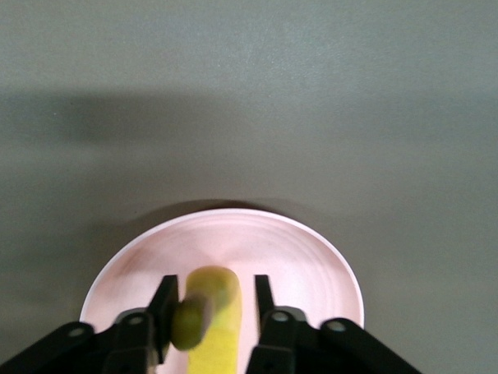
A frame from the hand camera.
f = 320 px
Query: Estimate the gripper-frame move that brings the fingertips to the bare pink plate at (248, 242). Reply in plain English.
Result: About 1.9 cm to the right, 1.0 cm up and 5.6 cm forward.
